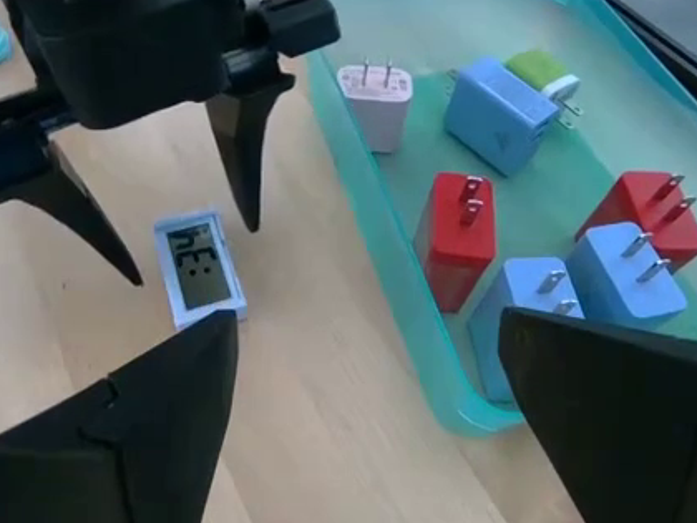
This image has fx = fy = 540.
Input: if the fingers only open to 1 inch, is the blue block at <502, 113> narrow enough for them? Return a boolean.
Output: false
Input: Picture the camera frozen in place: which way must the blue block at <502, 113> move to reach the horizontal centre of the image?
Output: left
